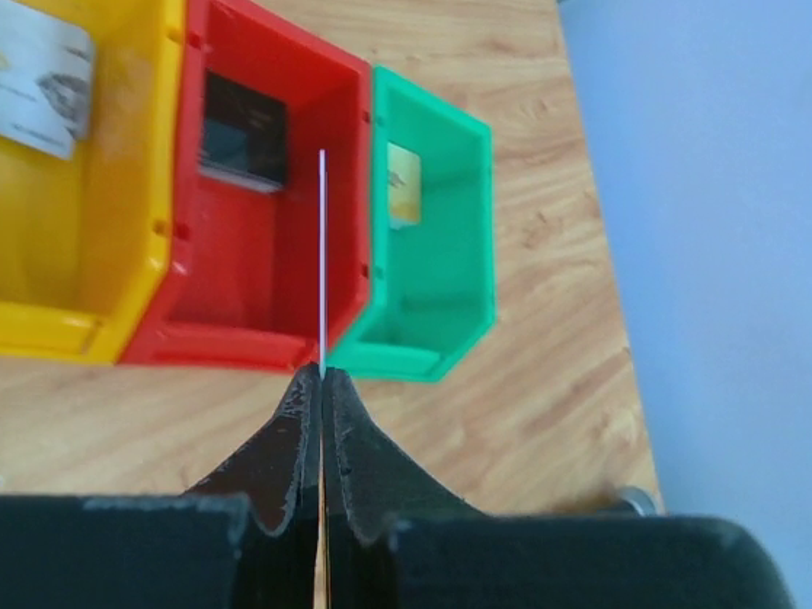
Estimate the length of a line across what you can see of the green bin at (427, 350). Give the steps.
Real size ≈ 18.5 cm
Opposite edges: (405, 381), (449, 103)
Size in the image = sqrt((449 - 405)^2 + (381 - 103)^2) = 281 px
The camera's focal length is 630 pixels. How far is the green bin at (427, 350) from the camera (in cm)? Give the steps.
Depth = focal length * real size / size in the image = 630 * 18.5 / 281 = 41.5 cm
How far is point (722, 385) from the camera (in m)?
0.72
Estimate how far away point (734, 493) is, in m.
0.75
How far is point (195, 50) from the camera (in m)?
0.28
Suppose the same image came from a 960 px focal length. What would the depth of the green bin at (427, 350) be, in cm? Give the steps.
Depth = focal length * real size / size in the image = 960 * 18.5 / 281 = 63.2 cm
